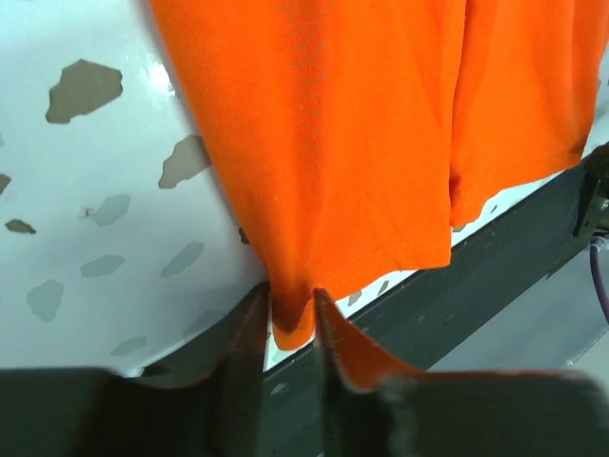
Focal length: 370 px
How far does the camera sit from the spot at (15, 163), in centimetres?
8.5 centimetres
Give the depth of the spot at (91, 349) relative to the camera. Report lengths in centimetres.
12.0 centimetres
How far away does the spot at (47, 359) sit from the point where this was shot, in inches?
4.5 inches
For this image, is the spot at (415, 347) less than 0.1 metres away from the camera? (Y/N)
N
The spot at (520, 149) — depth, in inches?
7.6 inches
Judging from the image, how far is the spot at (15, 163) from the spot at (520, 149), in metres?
0.211 metres
